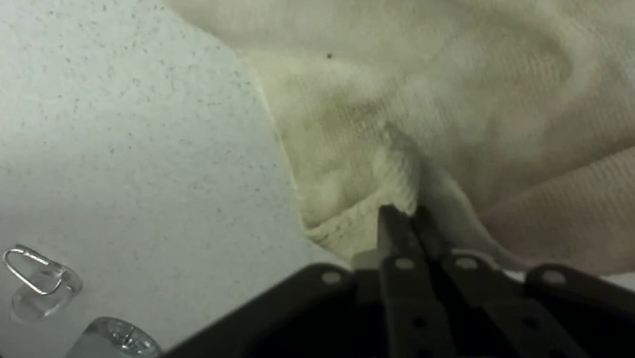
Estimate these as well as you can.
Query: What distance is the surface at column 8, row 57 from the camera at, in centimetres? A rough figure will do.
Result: ~29 cm
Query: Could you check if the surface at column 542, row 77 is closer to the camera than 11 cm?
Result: no
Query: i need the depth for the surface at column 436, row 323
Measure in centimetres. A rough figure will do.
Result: ~10 cm
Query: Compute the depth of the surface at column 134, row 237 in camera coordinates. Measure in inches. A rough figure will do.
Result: ~14 in
